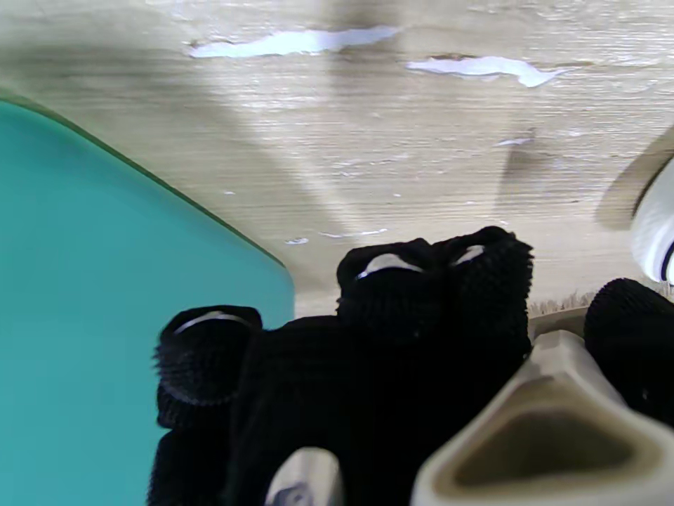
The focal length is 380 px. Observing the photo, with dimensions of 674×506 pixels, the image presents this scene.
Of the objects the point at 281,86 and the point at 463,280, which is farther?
the point at 281,86

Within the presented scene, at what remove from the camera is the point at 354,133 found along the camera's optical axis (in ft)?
0.55

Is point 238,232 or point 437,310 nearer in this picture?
point 437,310

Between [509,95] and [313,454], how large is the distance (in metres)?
0.14

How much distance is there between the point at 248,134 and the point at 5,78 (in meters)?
0.08

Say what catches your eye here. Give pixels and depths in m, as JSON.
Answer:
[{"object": "bin wall", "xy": [64, 295], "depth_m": 0.147}, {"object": "counter", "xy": [373, 162], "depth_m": 0.182}]

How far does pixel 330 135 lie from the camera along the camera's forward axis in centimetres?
16.8

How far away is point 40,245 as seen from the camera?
146 mm

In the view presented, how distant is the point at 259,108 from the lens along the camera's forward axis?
15.6 cm

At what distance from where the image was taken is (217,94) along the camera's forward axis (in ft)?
0.49

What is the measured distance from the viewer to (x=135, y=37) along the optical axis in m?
0.13

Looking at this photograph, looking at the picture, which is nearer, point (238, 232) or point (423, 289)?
point (423, 289)

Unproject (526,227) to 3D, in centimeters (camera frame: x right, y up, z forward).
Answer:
(12.2, 1.7, 23.5)

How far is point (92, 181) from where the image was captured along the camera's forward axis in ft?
0.55

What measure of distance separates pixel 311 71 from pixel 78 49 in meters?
0.08

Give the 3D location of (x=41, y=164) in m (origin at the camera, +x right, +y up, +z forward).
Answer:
(-0.108, 0.033, 0.153)

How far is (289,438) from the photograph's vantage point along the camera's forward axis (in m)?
0.07

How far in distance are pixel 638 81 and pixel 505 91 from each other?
5.2cm
